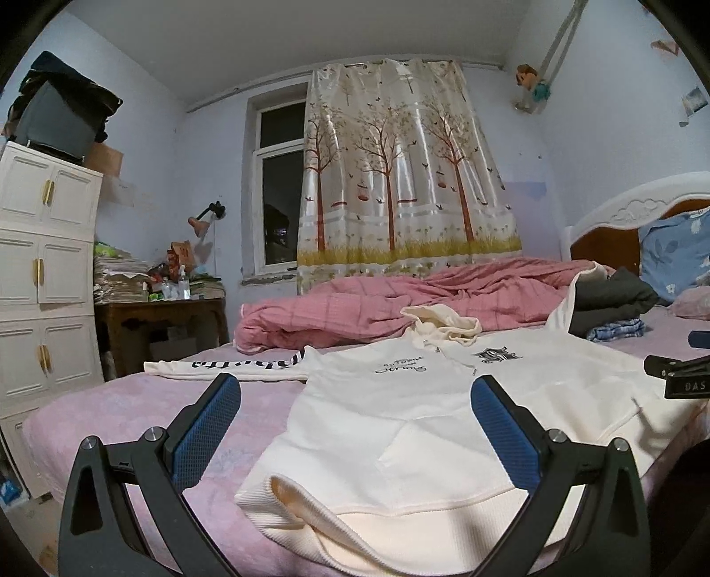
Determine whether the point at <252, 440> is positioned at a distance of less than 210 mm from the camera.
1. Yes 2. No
2
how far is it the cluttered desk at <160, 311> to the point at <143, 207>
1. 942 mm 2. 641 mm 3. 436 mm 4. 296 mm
1
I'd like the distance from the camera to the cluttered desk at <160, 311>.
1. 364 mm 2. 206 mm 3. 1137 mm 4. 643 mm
3
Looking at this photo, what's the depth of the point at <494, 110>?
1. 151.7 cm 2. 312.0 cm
1
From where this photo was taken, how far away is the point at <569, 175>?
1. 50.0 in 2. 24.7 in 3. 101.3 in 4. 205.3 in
1
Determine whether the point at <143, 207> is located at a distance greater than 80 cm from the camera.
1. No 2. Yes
2
